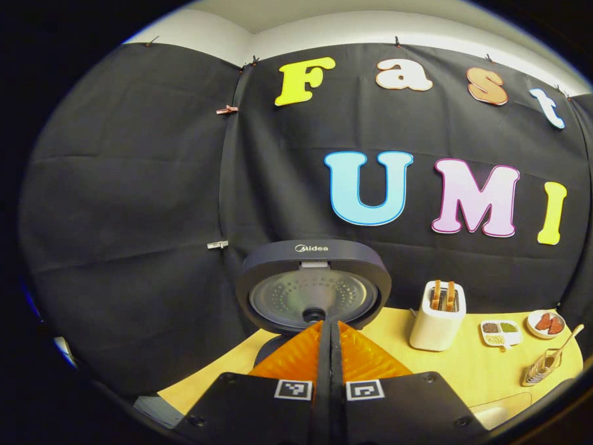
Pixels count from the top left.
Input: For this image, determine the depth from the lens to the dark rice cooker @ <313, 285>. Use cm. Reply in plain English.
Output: Somewhere near 30.8 cm.
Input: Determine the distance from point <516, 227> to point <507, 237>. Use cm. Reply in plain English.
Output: Best guess: 6.3 cm.
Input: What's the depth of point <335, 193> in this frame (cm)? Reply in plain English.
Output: About 82.0 cm from the camera.
